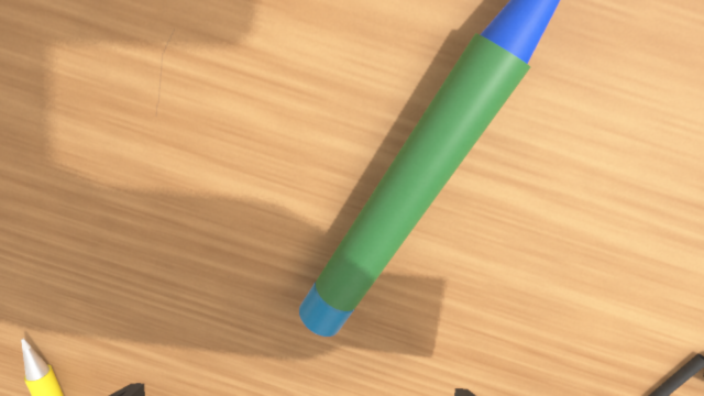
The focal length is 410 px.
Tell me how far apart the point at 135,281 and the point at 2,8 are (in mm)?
91

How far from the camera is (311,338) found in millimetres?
147

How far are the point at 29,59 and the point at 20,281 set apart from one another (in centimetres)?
8.5

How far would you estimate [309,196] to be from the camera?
0.408 feet

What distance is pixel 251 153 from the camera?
121mm

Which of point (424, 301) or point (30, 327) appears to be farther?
point (30, 327)

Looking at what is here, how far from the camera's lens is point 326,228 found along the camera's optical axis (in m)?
0.128

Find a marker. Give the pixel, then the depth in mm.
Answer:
(428, 160), 100 mm

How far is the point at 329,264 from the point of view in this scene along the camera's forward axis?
0.121 m

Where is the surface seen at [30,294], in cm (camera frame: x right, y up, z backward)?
(-12.2, -3.7, -15.6)

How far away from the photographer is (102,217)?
0.137 metres

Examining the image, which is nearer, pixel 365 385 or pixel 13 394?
pixel 365 385

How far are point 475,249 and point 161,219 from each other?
0.101 meters

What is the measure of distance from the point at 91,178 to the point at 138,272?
36mm

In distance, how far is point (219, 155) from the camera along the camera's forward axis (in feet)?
0.402

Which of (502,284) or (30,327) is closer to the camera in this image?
(502,284)

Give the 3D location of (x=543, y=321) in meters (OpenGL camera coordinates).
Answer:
(0.061, -0.040, -0.131)

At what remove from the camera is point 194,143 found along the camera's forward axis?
12.2cm
